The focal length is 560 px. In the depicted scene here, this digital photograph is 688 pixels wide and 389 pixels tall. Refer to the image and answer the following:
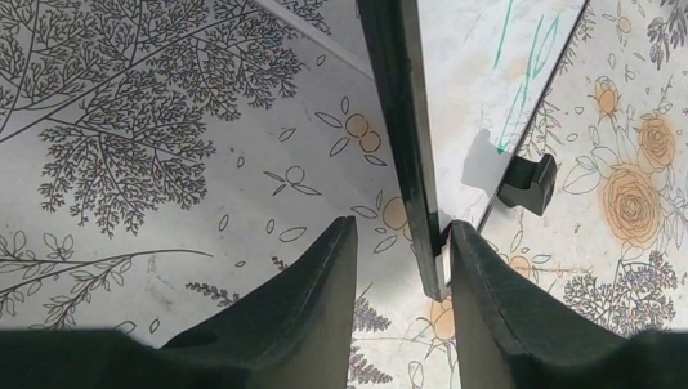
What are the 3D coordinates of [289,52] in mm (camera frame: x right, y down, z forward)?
(-20, -53, 206)

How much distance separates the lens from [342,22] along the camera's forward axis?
0.707ft

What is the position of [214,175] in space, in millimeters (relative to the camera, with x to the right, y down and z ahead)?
(-42, -6, 191)

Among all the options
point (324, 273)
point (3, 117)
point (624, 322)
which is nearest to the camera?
point (324, 273)

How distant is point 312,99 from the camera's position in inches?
8.13

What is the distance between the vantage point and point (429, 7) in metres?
0.07

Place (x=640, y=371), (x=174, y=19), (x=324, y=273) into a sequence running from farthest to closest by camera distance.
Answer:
(x=174, y=19), (x=324, y=273), (x=640, y=371)

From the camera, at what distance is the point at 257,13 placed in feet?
0.67

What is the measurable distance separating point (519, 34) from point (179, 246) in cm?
12.3

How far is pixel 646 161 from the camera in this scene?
0.864 feet

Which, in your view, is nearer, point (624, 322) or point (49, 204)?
point (49, 204)

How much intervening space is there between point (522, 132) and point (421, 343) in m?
0.09

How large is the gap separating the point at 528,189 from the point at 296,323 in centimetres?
14.3

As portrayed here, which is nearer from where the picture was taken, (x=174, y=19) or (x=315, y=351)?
(x=315, y=351)

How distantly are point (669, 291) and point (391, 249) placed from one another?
15.1 cm

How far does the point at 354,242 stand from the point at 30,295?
0.10 metres

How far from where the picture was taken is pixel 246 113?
0.648ft

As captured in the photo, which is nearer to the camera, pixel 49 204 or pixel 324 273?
pixel 324 273

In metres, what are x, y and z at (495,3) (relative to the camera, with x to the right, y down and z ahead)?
(0.027, -0.034, 0.095)

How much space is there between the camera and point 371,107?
214mm

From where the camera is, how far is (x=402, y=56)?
6.6 cm

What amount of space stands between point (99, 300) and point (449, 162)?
0.12 meters

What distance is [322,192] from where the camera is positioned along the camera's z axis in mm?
203
